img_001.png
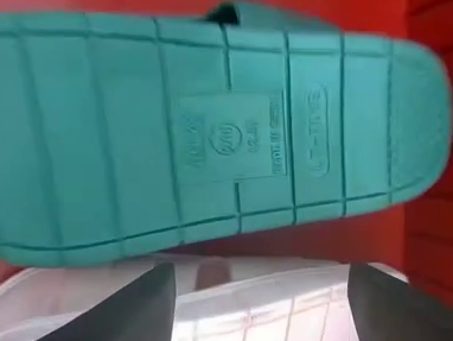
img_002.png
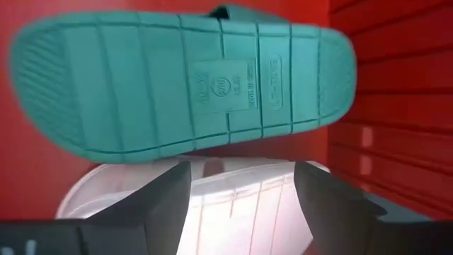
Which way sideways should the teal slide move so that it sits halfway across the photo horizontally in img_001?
right
